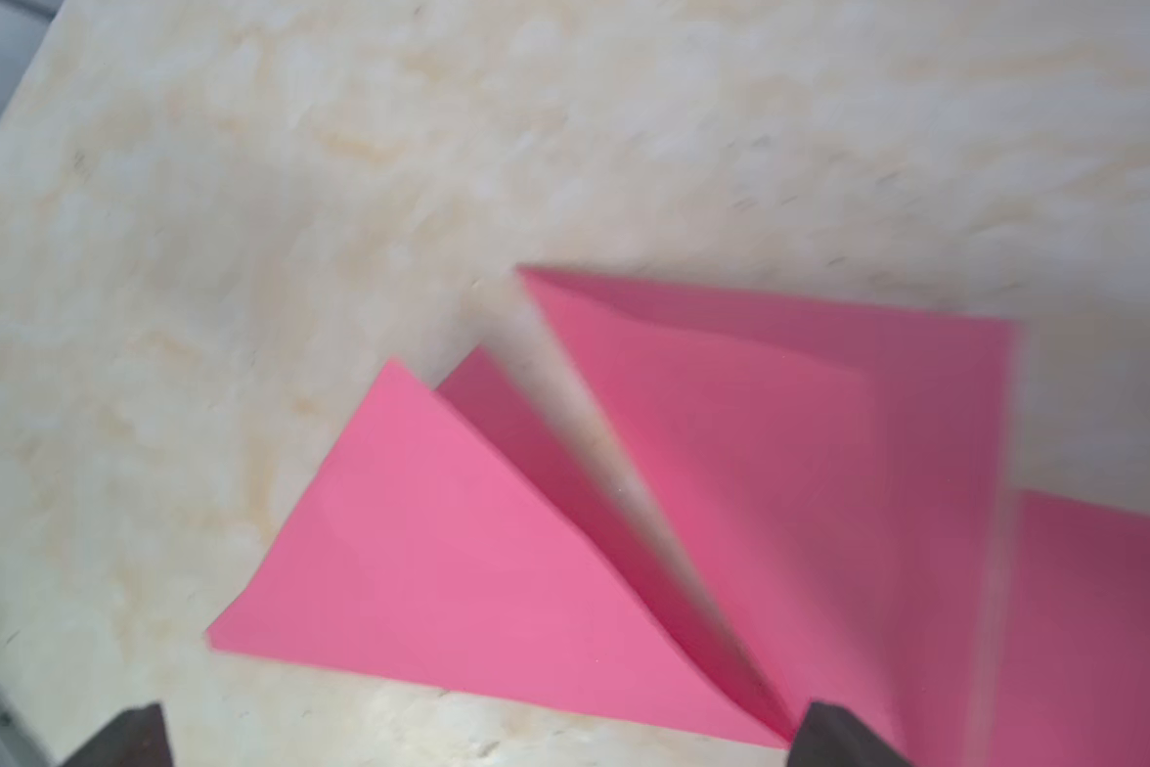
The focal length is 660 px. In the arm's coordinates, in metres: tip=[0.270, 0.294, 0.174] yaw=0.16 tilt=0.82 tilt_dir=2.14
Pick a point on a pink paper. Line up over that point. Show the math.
Pink paper: pixel (809, 423)
Where the gripper would land: (665, 614)
Gap right in the image: about 0.055 m
Gap up in the image: about 0.062 m
Image right, in the arm's axes = (cos(yaw), sin(yaw)) = (cos(0.16), sin(0.16)) = (0.987, 0.159)
Image up, in the arm's axes = (-sin(yaw), cos(yaw)) = (-0.159, 0.987)
Move = gap right * image right + gap up * image up = 0.055 * (0.987, 0.159) + 0.062 * (-0.159, 0.987) = (0.044, 0.070) m
New position = tip + move = (0.270, 0.294) + (0.044, 0.070) = (0.314, 0.364) m
Distance to move = sqrt(0.044^2 + 0.070^2) = 0.083 m
Lined up to begin with (within 0.02 m)? 0.083 >= 0.02, so no
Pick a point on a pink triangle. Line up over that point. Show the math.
Pink triangle: pixel (431, 577)
Where the gripper would land: (665, 614)
Gap right in the image: about -0.096 m
Gap up in the image: about 0.010 m
Image right, in the arm's axes = (cos(yaw), sin(yaw)) = (cos(0.16), sin(0.16)) = (0.987, 0.159)
Image up, in the arm's axes = (-sin(yaw), cos(yaw)) = (-0.159, 0.987)
Move = gap right * image right + gap up * image up = -0.096 * (0.987, 0.159) + 0.010 * (-0.159, 0.987) = (-0.096, -0.005) m
New position = tip + move = (0.270, 0.294) + (-0.096, -0.005) = (0.174, 0.289) m
Distance to move = sqrt((-0.096)^2 + (-0.005)^2) = 0.096 m
Lined up to begin with (within 0.02 m)? 0.096 >= 0.02, so no
